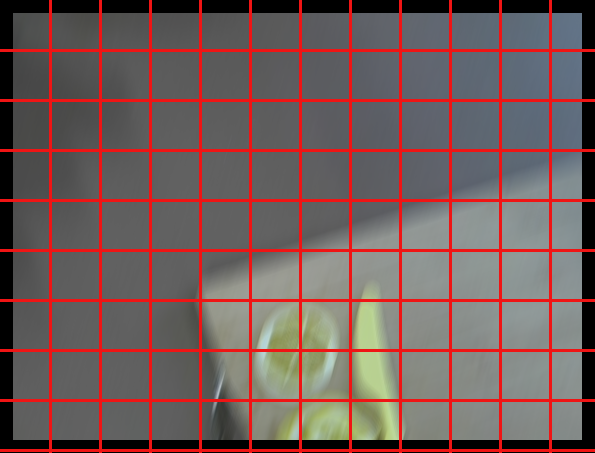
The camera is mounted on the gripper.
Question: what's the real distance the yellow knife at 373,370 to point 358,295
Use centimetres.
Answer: ~5.4 cm

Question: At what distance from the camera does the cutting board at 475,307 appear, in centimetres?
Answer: ~31.6 cm

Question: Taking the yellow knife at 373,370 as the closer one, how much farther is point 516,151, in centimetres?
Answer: ~4.8 cm

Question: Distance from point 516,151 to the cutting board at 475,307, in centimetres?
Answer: ~13.9 cm

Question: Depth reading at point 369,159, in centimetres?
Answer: ~33.8 cm

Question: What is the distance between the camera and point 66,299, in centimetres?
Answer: ~30.7 cm

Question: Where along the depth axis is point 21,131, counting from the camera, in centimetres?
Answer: ~31.6 cm

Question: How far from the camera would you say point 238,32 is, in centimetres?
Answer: ~34.0 cm

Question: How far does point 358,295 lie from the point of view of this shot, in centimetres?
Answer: ~30.8 cm

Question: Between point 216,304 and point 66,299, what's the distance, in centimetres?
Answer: ~11.3 cm

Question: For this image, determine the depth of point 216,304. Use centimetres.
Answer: ~29.9 cm

